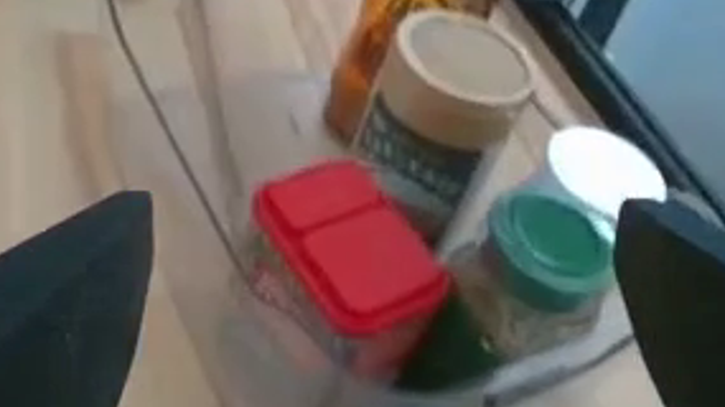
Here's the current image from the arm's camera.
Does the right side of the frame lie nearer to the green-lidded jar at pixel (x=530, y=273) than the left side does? yes
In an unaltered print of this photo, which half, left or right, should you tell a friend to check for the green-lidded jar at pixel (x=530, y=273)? right
